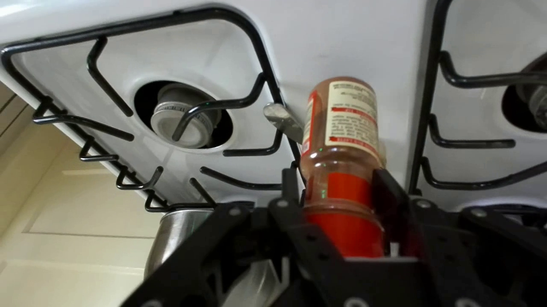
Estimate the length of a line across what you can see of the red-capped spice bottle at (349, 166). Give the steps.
Real size ~ 4.2 cm
Opposite edges: (301, 167), (381, 166)
Size in the image = sqrt((381 - 301)**2 + (167 - 166)**2) = 80 px
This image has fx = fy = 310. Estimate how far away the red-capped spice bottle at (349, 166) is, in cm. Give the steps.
Depth = focal length * real size / size in the image = 310 * 4.2 / 80 = 16.3 cm
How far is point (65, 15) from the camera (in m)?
0.213
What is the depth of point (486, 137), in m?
0.273
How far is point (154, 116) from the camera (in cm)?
30.1
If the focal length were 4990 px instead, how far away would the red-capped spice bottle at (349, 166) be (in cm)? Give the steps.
Depth = focal length * real size / size in the image = 4990 * 4.2 / 80 = 262.0 cm
